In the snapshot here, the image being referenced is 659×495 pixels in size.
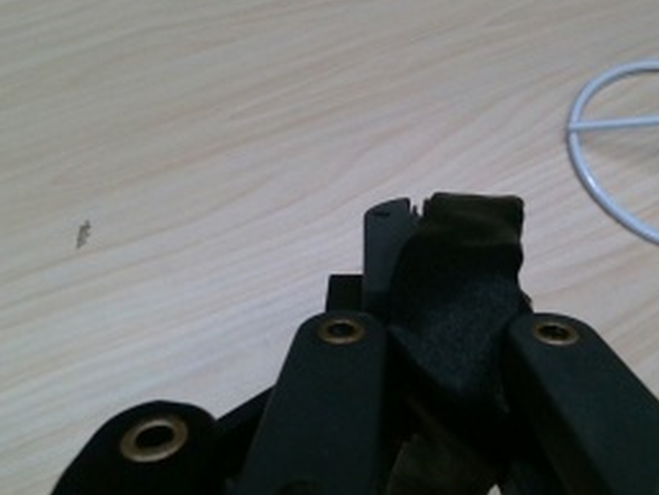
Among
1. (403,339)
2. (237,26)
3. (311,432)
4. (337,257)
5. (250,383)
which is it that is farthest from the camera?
(237,26)

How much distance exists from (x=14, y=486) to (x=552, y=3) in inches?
15.91

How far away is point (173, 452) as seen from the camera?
0.06 metres

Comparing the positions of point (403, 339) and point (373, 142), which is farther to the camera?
point (373, 142)

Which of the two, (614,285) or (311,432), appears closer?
(311,432)

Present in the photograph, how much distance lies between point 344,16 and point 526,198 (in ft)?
0.57

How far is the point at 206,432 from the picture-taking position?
0.213 feet

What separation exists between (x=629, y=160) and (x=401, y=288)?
26.5cm

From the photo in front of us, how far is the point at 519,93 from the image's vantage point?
12.84 inches

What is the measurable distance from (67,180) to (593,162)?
0.29 metres

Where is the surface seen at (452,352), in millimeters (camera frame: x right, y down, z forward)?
(19, 16, 83)

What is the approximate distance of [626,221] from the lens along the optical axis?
27.6cm

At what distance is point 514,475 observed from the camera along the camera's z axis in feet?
0.25

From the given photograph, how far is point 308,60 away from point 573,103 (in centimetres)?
16.2

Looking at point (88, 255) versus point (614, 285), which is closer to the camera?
point (614, 285)

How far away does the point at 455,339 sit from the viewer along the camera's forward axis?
84 mm

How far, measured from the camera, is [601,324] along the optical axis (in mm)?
254

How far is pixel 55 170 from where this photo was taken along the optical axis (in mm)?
314

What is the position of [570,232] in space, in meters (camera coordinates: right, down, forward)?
(0.125, -0.008, 0.278)

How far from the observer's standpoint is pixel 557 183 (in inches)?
11.55

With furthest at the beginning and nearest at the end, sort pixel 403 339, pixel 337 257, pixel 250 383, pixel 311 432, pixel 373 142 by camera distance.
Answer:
pixel 373 142
pixel 337 257
pixel 250 383
pixel 403 339
pixel 311 432

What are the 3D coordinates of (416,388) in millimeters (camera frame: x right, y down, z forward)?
(13, 21, 84)

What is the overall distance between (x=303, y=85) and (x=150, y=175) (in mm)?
103
